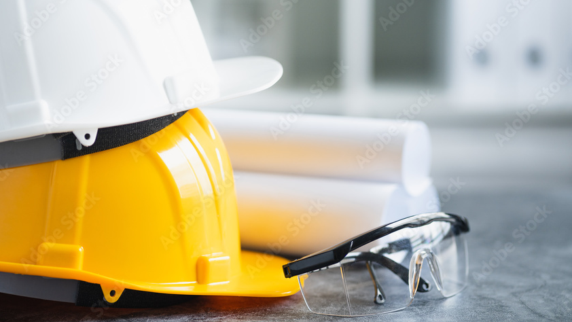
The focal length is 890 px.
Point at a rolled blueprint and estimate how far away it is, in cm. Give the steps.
Position in the image: (326, 145)
Endpoints: (220, 133), (430, 157)
Apparent size = √((430 − 220)² + (157 − 133)²) = 211 px
Actual size ≈ 19.7 cm
Distance from the camera = focal length × actual size ÷ apparent size = 890 × 19.7 ÷ 211 = 83.1 cm
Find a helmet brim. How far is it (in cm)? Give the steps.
Position in the image: (246, 75)
Endpoints: (219, 81), (281, 68)
Apparent size = √((281 − 219)² + (81 − 68)²) = 63 px
Actual size ≈ 5.4 cm
Distance from the camera = focal length × actual size ÷ apparent size = 890 × 5.4 ÷ 63 = 76.3 cm
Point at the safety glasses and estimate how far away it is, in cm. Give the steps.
Position in the image: (385, 266)
Endpoints: (301, 291), (465, 244)
Apparent size = √((465 − 301)² + (291 − 244)²) = 171 px
Actual size ≈ 13.7 cm
Distance from the camera = focal length × actual size ÷ apparent size = 890 × 13.7 ÷ 171 = 71.3 cm
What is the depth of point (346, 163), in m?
0.812
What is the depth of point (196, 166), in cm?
69.1
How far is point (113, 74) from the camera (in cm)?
65.1
